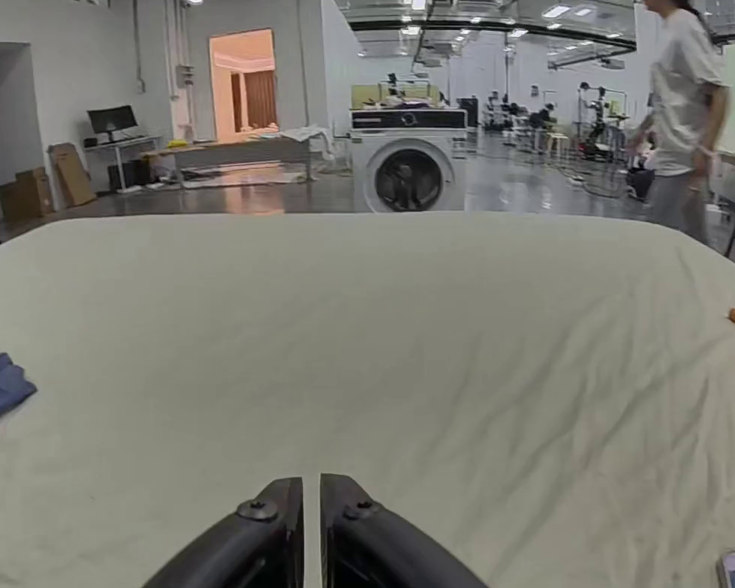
Judging from the image, how far is the point at (120, 284) from the point at (486, 475) in feet? Just the number.
2.2
From the camera's point of view, is the point at (390, 234) or the point at (279, 119) farther away?
point at (279, 119)
Next: the point at (314, 8) or the point at (120, 284), which is closer to the camera?
point at (120, 284)
Roughly how far is the point at (500, 77) from the point at (390, 234) in the actual scene in feet? Just the number.
27.4
Tell me how far into the scene the point at (479, 30) sits, measured from the camera. I need it in feet. Just the number.
23.8
